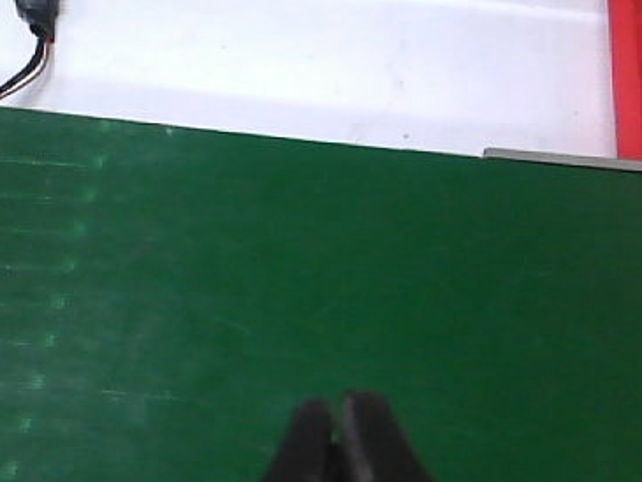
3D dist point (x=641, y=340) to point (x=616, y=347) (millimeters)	10
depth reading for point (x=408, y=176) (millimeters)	334
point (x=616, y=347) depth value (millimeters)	302
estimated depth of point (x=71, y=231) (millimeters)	318
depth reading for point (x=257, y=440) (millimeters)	283
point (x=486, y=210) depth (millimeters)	327
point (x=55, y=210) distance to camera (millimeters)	322
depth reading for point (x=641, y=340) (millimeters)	304
